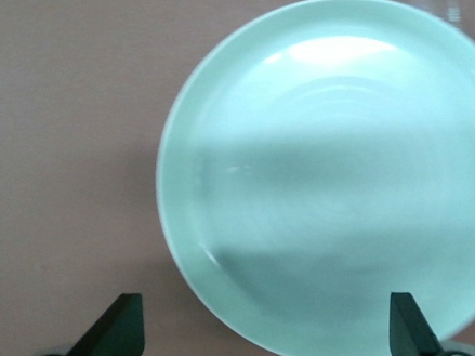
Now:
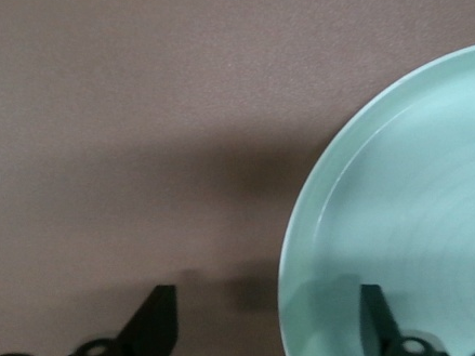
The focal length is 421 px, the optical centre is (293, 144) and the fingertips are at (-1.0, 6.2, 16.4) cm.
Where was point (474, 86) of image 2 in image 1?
[301, 36]
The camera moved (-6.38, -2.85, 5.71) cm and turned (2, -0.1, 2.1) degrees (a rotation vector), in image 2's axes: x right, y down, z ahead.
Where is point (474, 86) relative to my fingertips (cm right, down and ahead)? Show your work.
In image 1: (301, 36)
Lens distortion: small
Without the rotation = (301, 36) rotated by (-2, 0.1, -2.1) degrees = (298, 51)
Parallax in x = 298 - 474 = -176 px
Pixels from centre = 298 - 293 = 5 px
Depth = (focal length * move right - pixels from centre * move ahead) / parallax = (421 * (-6.38) - 5 * 5.71) / (-176) = (-2685.98 - 28.55) / (-176) = -2714.53 / (-176) = 15.4 cm
Right of the camera = (x - centre x) * depth / focal length = (474 - 293) * 15.4 / 421 = 6.6 cm
Down from the camera = (y - centre y) * depth / focal length = (86 - 144) * 15.4 / 421 = -2.1 cm
Offset = (right, down, depth) - fingertips = (6.6, -2.1, 15.4) - (-1.0, 6.2, 16.4) = (7.6, -8.3, -1.0) cm
Between the fingers? no
